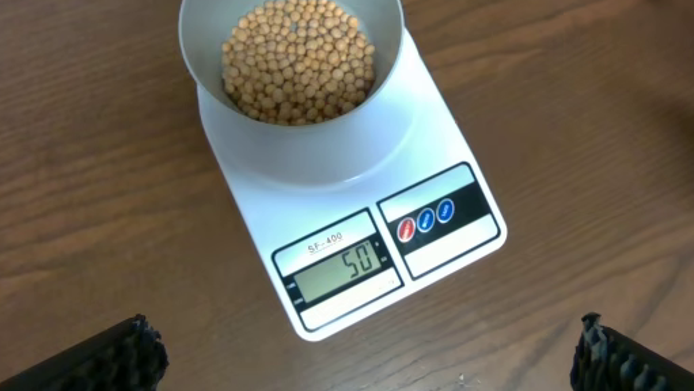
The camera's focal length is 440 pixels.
From where the picture was taken, the pale bowl near (295, 65) is about 26.9 centimeters away.
Of the two, the spot at pixel (137, 105) and the spot at pixel (204, 116), the farther is the spot at pixel (137, 105).
The segment joining the white scale near (457, 255) and the pale bowl near (295, 65) has a length of 15.8 centimeters.
The white scale near (457, 255) sits 28.6 centimeters from the camera.
The photo places the spot at pixel (663, 292) at a depth of 29.9 centimeters.
The depth of the spot at pixel (280, 76) is 26.5 centimeters.
Straight-line distance, the spot at pixel (663, 292) to the spot at pixel (246, 375): 29.2 centimeters.
